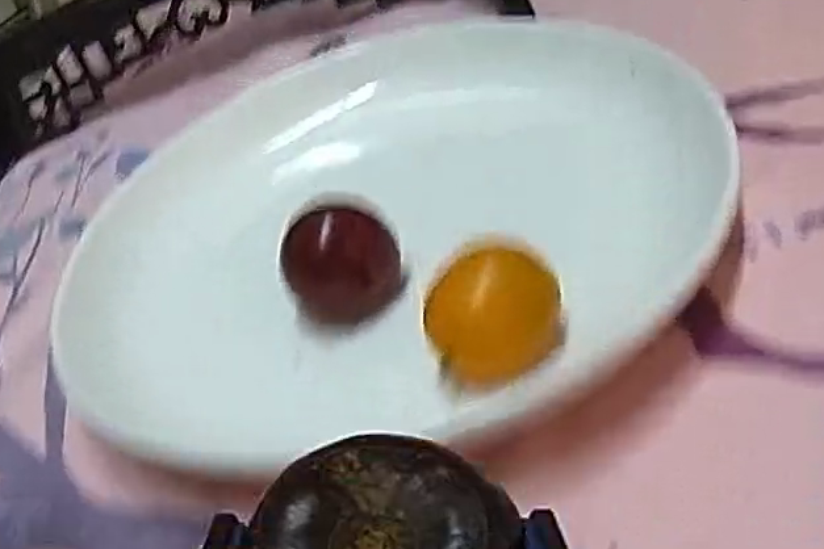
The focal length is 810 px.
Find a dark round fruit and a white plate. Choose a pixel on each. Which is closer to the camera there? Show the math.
Dark round fruit: at (338, 259), depth ≈ 25.9 cm
White plate: at (586, 146), depth ≈ 30.7 cm
Comparison: 25.9 < 30.7
Answer: dark round fruit
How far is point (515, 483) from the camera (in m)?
0.22
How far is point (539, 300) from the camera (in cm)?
22.0
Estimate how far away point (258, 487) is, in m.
0.24
